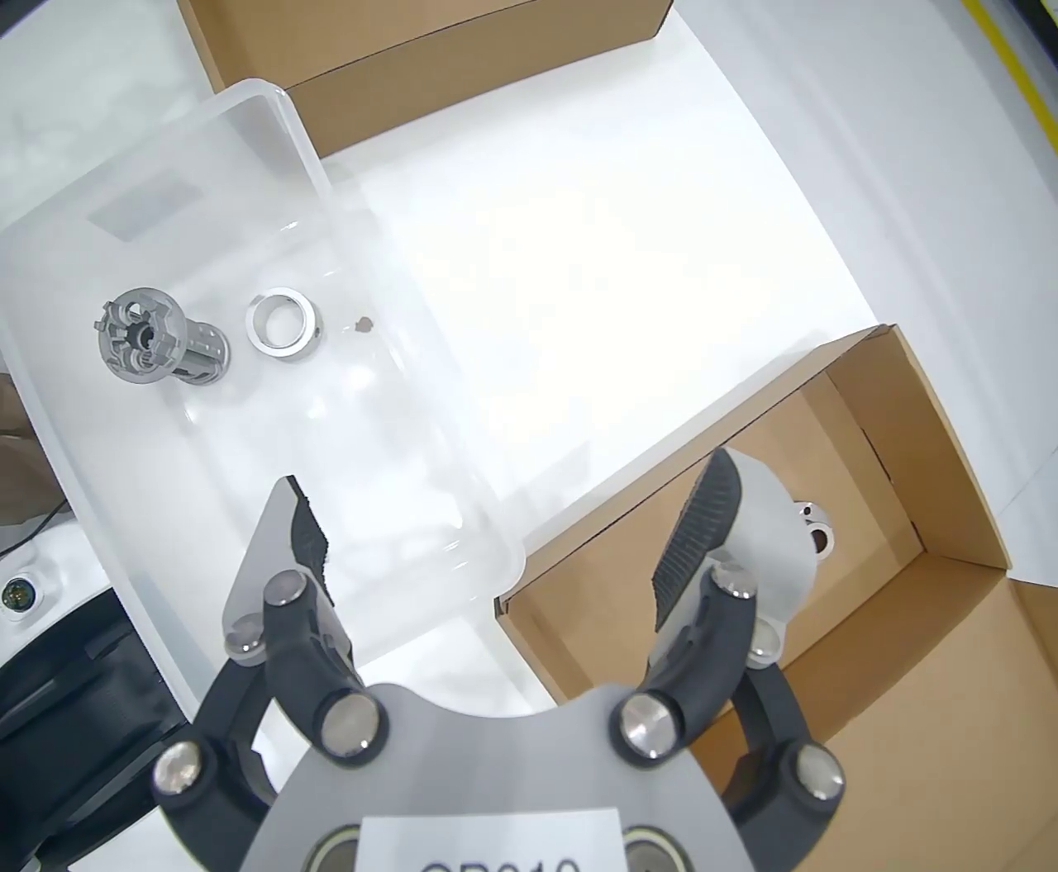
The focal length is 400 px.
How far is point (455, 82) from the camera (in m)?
0.281
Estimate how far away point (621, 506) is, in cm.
25.4
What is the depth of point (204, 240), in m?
0.261
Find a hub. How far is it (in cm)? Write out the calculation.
Pixel: (154, 338)
Edges: (161, 379), (163, 292)
Size in the image = sqrt((163 - 161)^2 + (379 - 292)^2) = 87 px
True size ≈ 5.2 cm
Depth = focal length * true size / size in the image = 400 * 5.2 / 87 = 23.9 cm
